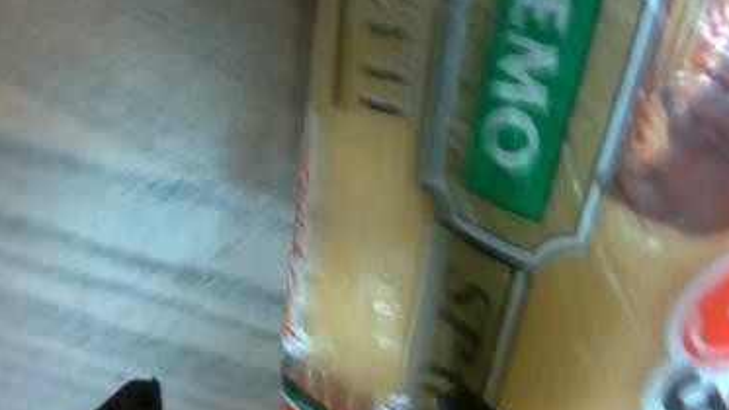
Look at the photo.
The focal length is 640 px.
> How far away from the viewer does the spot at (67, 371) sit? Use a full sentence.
The spot at (67, 371) lies at roughly 0.143 metres from the camera.
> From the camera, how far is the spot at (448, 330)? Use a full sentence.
The camera sees the spot at (448, 330) at a depth of 0.089 metres.
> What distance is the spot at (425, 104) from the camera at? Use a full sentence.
Seen from the camera, the spot at (425, 104) lies at a depth of 0.081 metres.
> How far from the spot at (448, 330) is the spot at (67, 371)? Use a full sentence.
distance from the spot at (67, 371) to the spot at (448, 330) is roughly 0.099 metres
